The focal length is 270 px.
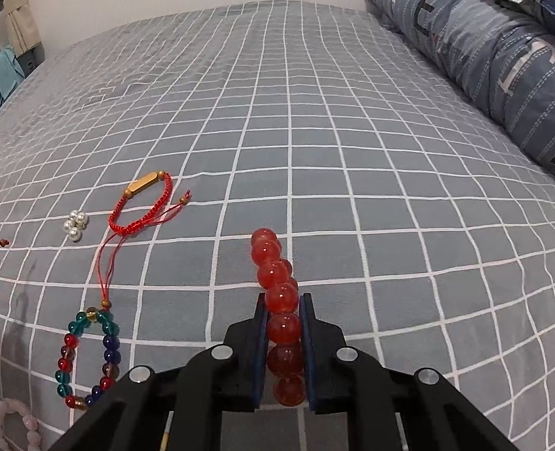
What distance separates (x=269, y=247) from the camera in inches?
5.06

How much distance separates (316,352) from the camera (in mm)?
81

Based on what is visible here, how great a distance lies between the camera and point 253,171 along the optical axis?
22.8 cm

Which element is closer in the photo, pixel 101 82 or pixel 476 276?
pixel 476 276

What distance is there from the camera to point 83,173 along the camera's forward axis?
0.24m

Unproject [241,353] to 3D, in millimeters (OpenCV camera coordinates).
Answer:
(-12, 42, 80)

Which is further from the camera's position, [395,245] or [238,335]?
[395,245]

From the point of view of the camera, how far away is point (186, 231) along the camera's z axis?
187 mm

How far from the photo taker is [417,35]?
49.6 centimetres

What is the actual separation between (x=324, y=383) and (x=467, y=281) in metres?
0.15

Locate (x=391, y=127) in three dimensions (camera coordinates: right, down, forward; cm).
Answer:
(13.9, -12.2, 29.1)

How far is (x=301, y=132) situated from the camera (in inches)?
10.80

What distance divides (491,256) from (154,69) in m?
0.64

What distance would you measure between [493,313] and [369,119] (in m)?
0.26

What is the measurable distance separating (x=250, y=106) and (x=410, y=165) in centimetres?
21.0

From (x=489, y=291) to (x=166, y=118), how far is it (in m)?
0.39

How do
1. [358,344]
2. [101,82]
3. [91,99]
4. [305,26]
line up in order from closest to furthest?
[358,344] → [91,99] → [101,82] → [305,26]

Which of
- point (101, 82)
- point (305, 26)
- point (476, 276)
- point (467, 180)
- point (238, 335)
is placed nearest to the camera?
point (238, 335)

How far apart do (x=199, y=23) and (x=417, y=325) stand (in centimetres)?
93.1

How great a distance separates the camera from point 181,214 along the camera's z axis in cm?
19.7

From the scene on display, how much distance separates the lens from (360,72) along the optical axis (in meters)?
0.43

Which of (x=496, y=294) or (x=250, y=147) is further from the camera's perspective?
(x=250, y=147)

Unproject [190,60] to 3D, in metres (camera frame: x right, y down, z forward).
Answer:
(-0.191, -0.358, 0.475)
